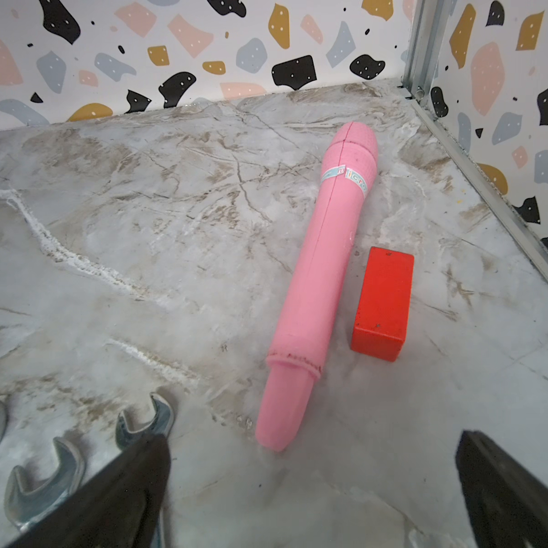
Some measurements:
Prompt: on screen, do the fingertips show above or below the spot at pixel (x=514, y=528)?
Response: above

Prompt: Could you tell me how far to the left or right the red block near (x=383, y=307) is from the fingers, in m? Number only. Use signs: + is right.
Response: 0.038

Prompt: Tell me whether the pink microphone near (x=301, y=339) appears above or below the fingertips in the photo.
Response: above

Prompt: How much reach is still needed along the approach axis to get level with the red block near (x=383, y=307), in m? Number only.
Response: 0.086

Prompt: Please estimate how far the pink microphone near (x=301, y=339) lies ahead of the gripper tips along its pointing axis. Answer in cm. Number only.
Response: 6.9

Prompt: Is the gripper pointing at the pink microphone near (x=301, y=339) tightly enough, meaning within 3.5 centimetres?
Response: yep

